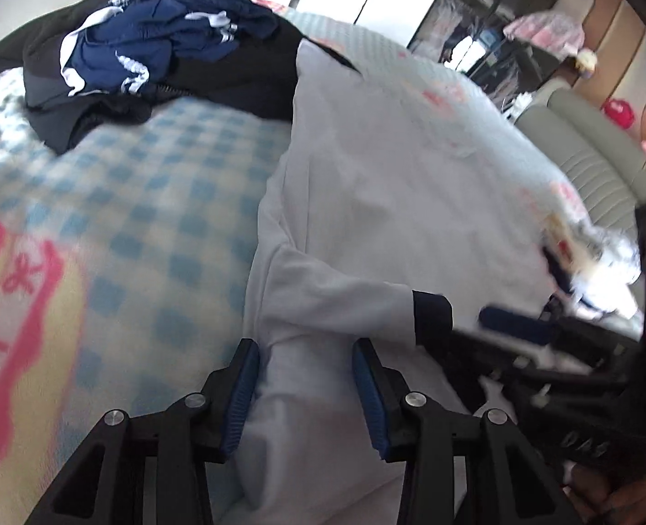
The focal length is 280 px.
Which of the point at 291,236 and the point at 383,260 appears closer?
the point at 291,236

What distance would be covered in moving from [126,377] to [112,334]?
1.7 cm

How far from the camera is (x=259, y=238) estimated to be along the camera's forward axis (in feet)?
0.404

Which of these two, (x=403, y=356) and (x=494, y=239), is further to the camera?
(x=494, y=239)

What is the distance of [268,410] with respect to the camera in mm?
86

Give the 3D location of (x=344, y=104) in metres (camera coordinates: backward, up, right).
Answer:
(-0.237, 0.149, 0.023)

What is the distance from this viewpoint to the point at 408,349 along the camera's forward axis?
0.121 metres

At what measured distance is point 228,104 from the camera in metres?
0.227

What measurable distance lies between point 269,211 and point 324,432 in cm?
10.0

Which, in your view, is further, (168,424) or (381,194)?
(381,194)

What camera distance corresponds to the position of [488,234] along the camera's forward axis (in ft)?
0.893

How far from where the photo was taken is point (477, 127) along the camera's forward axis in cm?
68.6

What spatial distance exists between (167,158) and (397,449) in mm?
195

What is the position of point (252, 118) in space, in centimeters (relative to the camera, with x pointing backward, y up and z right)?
(-22.7, 13.2, -6.2)

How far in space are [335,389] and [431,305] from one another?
0.054 meters

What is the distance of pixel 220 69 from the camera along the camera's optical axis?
0.719 feet

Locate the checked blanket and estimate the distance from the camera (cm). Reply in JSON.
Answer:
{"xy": [136, 210], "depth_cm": 11.8}

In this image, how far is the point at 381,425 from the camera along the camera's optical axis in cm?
6.8
